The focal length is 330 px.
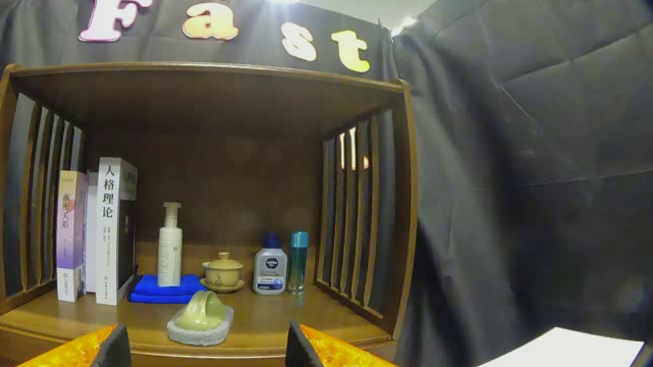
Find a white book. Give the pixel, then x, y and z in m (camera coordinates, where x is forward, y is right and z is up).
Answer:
[115,228], at (0.425, -0.312, -0.079)

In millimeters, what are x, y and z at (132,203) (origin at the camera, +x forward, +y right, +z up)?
(538, -352, -41)

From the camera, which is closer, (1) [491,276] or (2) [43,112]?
(2) [43,112]

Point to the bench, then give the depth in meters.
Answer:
(271, 321), 0.459 meters

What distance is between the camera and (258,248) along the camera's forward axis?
704 mm

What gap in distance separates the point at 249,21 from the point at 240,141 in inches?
32.62

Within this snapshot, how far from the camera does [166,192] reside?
0.642 meters

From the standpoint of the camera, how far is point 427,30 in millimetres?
1398

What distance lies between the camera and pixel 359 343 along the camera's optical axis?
40.3cm

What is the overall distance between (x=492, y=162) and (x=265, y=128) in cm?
83.3

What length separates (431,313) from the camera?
3.585 feet

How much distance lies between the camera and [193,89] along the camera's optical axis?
0.418m

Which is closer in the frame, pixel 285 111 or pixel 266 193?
pixel 285 111

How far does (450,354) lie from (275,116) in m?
1.041

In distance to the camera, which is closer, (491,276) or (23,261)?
(23,261)

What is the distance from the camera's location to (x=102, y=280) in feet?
1.340

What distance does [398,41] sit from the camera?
5.138 ft

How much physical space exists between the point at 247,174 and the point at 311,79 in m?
0.363

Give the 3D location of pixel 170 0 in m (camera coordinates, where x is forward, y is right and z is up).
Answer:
(1.081, -0.565, 0.893)
